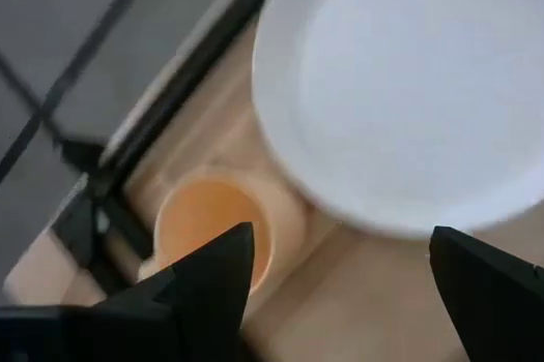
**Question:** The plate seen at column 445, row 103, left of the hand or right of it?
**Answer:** right

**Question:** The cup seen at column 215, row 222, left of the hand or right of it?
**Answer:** left

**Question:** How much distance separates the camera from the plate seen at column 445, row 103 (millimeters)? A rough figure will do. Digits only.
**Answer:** 292

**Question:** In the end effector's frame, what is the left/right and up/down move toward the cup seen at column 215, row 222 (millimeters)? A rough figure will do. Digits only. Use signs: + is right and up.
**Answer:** -91, -74

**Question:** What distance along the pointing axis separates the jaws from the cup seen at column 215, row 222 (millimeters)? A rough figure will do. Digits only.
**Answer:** 153

